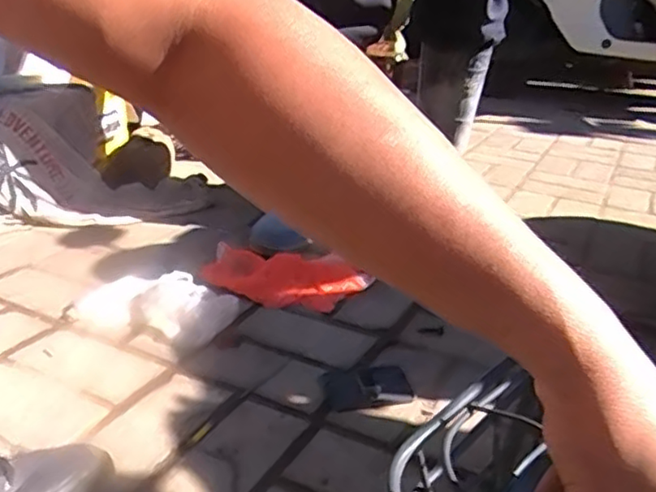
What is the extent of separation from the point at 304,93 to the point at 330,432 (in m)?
0.491

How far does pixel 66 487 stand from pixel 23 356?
0.977ft

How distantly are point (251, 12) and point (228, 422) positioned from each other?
519 mm

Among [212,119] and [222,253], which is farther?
[222,253]

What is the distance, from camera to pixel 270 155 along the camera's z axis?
272 mm

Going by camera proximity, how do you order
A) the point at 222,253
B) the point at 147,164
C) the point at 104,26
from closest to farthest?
the point at 104,26 < the point at 222,253 < the point at 147,164

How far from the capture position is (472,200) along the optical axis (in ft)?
0.865

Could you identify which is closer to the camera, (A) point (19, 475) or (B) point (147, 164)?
(A) point (19, 475)

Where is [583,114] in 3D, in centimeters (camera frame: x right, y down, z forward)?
(91.2, -47.1, 220.8)

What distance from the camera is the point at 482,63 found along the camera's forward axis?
113.4 cm

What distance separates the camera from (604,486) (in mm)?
258

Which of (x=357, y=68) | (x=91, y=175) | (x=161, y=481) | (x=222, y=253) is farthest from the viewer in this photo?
(x=91, y=175)

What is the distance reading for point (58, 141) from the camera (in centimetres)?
116.9

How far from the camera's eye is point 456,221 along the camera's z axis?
25.8cm

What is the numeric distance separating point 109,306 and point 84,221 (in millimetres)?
323

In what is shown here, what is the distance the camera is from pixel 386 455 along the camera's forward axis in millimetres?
636

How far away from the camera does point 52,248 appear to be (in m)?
1.075

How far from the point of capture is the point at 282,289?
931 millimetres

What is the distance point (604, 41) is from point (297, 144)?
98.17 inches

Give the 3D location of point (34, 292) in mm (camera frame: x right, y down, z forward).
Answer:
(-435, 69, 914)

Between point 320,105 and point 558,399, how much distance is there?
0.522 ft

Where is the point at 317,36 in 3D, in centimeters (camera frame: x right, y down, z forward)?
(-0.5, -8.9, 26.4)

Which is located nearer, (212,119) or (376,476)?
(212,119)
